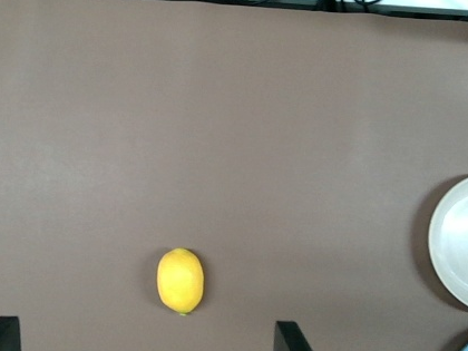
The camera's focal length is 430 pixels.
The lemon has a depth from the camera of 56 cm.
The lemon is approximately 6 cm in width.
